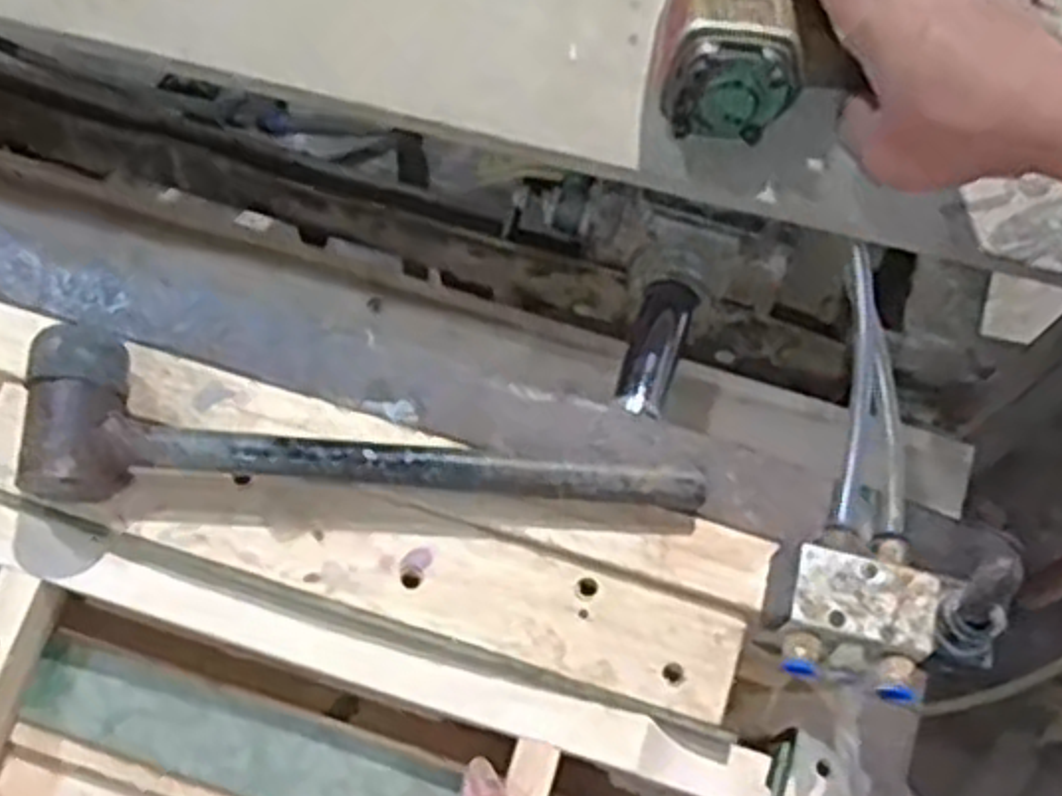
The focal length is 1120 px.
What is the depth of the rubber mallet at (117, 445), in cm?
55.4
